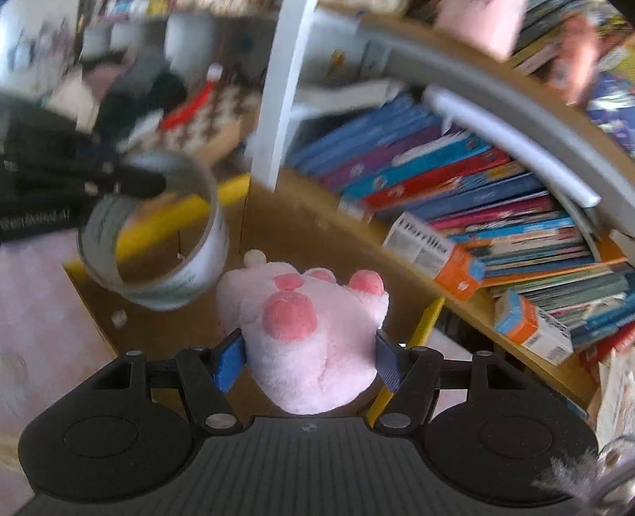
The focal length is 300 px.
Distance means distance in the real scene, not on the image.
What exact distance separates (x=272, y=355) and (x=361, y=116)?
1.278 feet

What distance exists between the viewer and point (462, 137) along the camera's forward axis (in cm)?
31.8

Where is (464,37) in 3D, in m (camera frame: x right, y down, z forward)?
(0.152, -0.220, 0.193)

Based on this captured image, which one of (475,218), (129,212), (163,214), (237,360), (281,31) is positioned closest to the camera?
(237,360)

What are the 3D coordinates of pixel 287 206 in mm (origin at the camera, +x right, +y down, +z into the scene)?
(-21, -59, 297)

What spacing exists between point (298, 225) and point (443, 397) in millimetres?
258

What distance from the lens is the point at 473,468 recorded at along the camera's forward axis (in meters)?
0.04

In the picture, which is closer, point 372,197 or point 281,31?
point 281,31

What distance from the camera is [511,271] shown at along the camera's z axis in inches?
13.91

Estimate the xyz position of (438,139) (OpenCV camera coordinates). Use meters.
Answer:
(0.170, -0.162, 0.334)

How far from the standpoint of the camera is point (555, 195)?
0.27 m

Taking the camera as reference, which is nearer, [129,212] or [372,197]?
[129,212]

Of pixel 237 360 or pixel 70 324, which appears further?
pixel 70 324

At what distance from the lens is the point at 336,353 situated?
0.11 metres

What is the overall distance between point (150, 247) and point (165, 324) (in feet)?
0.29

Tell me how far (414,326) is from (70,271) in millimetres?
300

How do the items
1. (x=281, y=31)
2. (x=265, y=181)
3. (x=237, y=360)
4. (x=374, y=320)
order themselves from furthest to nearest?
(x=265, y=181) > (x=281, y=31) > (x=374, y=320) > (x=237, y=360)

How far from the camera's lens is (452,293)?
0.37 metres

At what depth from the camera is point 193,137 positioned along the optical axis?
39.6 centimetres

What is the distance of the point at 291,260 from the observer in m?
0.33

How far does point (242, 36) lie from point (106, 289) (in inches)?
30.04

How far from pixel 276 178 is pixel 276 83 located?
0.15 metres

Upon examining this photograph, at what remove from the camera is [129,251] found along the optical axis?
221 mm
